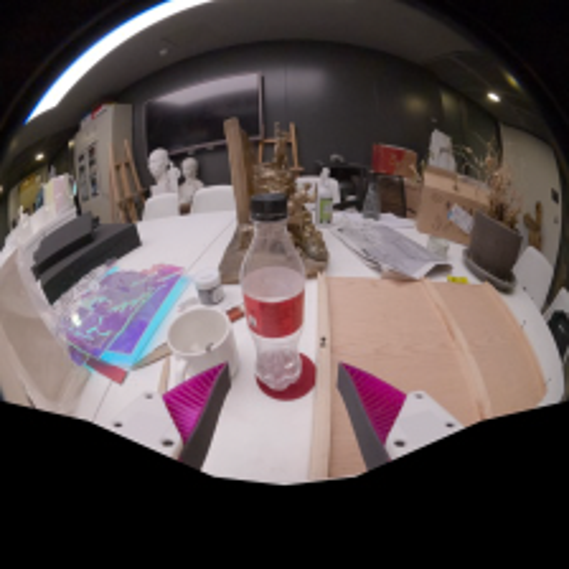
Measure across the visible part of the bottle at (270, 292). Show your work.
Real size ≈ 5.1 cm
Edges: (245, 292), (303, 292)
Apparent size = 303 - 245 = 58 px
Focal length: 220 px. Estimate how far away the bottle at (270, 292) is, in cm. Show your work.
Depth = focal length · real size / apparent size = 220 · 5.1 / 58 = 19.3 cm
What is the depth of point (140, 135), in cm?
184.5
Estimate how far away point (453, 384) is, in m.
0.244
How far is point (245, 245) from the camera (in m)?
0.590
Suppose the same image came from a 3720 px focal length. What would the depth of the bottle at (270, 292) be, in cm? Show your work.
Depth = focal length · real size / apparent size = 3720 · 5.1 / 58 = 327.1 cm
